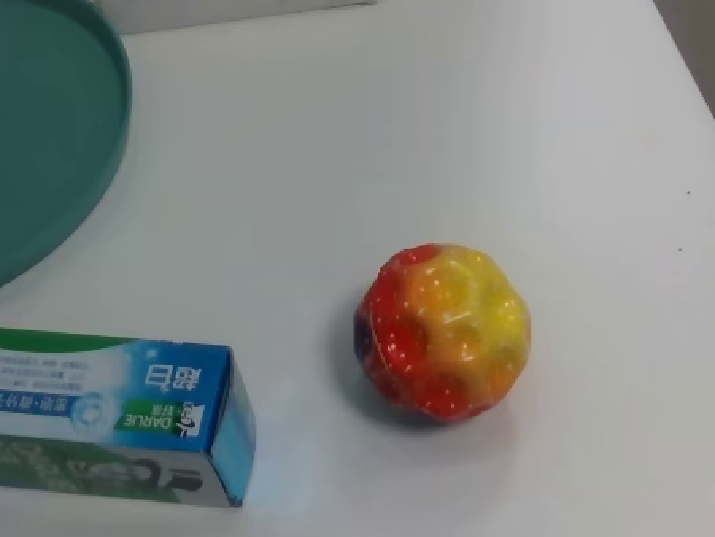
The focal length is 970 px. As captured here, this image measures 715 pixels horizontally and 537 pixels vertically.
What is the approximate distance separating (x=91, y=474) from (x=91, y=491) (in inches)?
0.86

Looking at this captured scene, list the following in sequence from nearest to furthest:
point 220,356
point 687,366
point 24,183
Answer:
point 220,356
point 687,366
point 24,183

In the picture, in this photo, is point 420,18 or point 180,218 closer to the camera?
point 180,218

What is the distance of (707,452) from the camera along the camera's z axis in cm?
38.4

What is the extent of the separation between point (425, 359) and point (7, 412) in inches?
5.83

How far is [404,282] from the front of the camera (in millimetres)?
359

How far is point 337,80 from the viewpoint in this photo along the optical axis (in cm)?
50.7

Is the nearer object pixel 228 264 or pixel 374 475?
pixel 374 475

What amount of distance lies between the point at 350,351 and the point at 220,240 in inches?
3.39

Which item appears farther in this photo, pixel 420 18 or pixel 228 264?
pixel 420 18

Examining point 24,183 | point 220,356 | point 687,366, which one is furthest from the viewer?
point 24,183

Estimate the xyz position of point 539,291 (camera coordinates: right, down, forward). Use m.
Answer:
(0.080, 0.010, 0.429)

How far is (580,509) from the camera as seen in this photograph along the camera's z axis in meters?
0.374

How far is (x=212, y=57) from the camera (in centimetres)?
52.0

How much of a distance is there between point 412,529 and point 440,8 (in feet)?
0.961

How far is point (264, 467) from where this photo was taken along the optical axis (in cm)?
38.9

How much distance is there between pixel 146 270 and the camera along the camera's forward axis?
17.52 inches

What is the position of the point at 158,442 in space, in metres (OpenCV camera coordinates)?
(-0.068, 0.059, 0.333)

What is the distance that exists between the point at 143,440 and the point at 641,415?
19.7 centimetres

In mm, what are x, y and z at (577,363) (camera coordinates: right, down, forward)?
(92, 40, 408)

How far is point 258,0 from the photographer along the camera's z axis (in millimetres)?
524

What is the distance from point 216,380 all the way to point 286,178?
15.3 cm

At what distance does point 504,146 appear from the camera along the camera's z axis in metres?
0.476
